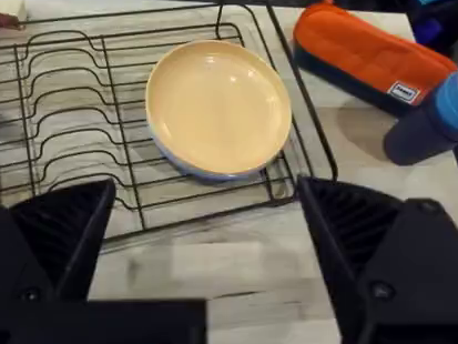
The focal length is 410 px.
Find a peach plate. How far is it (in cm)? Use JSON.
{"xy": [217, 109], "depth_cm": 49.6}
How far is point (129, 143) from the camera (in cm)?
50.2
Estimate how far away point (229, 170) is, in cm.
44.7
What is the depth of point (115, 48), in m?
0.556
